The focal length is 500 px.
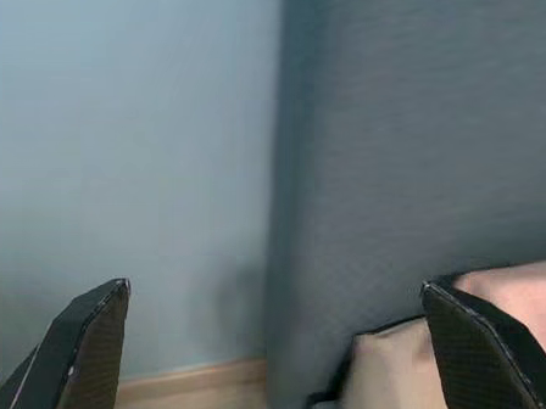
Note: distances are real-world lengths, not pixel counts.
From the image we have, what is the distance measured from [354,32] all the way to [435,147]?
0.277ft

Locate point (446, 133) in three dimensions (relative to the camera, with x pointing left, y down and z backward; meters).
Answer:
(-0.097, -0.039, -0.291)

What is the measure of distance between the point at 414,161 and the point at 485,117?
1.77 inches

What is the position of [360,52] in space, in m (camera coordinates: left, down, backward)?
(-0.045, -0.078, -0.268)

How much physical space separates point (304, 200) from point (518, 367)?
0.281 metres

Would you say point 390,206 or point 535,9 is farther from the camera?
point 390,206

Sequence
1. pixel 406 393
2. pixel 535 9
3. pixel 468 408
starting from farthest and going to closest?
pixel 406 393
pixel 535 9
pixel 468 408

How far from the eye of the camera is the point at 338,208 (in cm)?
35.0

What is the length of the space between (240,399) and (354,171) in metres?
0.610

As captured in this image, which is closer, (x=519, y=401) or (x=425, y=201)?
(x=519, y=401)

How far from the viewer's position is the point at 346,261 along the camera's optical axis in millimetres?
391

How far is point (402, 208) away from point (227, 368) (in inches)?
20.92

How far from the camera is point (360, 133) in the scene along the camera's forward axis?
30.0cm

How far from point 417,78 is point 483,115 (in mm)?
45

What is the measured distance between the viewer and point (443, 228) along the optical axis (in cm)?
35.3

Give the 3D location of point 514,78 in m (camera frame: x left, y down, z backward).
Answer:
(-0.121, -0.063, -0.265)

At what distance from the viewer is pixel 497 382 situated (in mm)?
83

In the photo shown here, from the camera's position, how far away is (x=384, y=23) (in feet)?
0.828

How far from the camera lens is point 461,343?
3.79 inches

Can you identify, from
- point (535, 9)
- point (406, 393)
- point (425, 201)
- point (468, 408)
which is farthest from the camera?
point (406, 393)

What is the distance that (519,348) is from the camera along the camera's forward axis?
84 millimetres

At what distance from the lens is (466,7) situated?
23.8 centimetres

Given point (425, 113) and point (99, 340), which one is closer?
point (99, 340)
